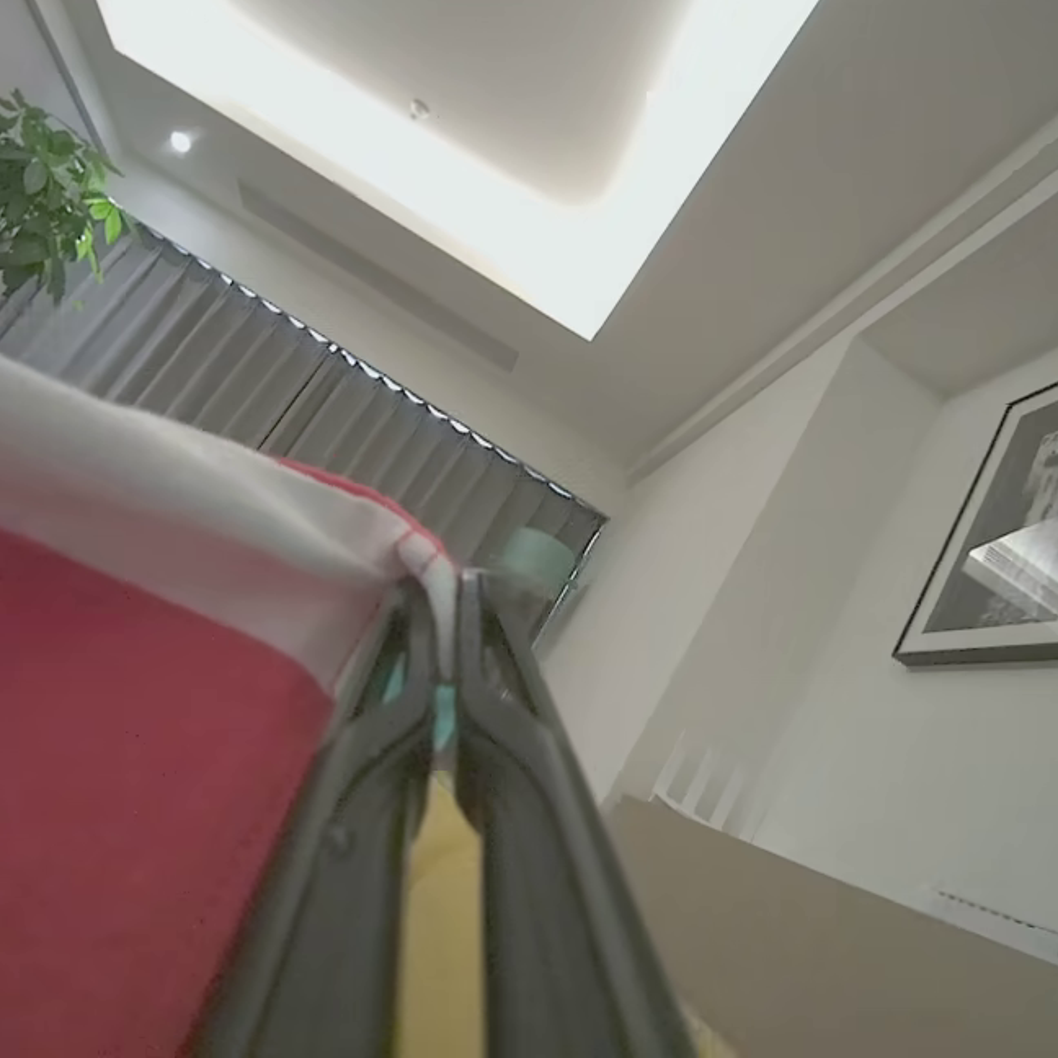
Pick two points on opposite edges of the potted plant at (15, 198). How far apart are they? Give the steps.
Actual size: about 73.9 cm
Endpoints: (13, 91), (18, 288)
Apparent size = sqrt((18 - 13)^2 + (288 - 91)^2) = 197 px
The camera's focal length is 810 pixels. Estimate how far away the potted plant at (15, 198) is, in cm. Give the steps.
Depth = focal length * actual size / apparent size = 810 * 73.9 / 197 = 303.9 cm
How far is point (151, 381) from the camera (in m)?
3.741
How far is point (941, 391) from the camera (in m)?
1.922
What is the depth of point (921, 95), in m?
1.631
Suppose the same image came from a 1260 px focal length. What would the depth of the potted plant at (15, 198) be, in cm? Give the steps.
Depth = focal length * actual size / apparent size = 1260 * 73.9 / 197 = 472.7 cm
